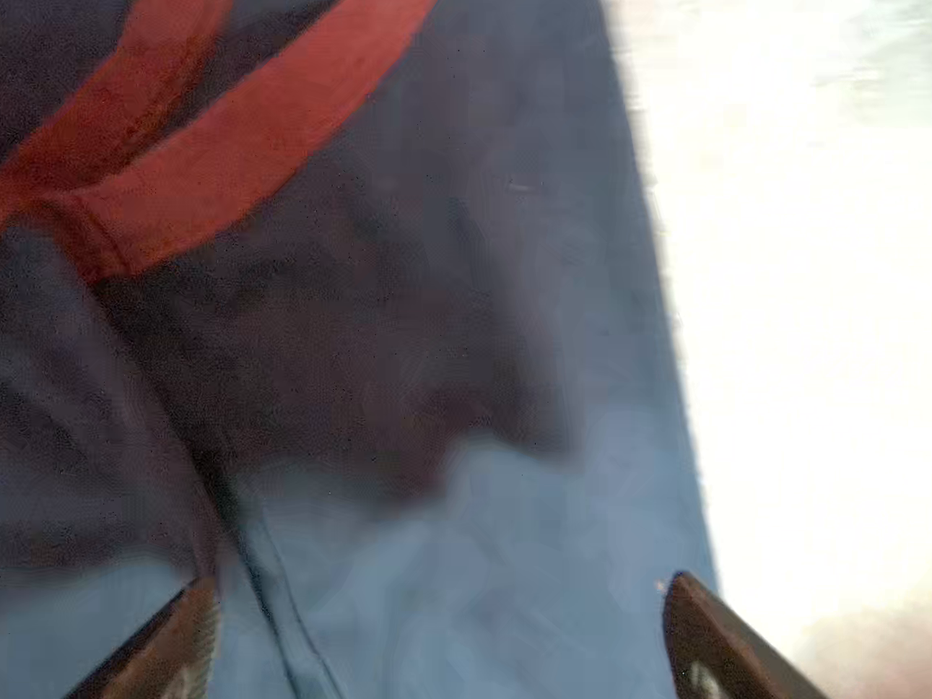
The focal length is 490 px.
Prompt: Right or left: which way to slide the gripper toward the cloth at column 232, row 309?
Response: left

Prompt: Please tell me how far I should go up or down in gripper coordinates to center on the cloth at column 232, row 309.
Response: 37 millimetres up

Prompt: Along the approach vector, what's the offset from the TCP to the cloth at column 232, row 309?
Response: 48 millimetres

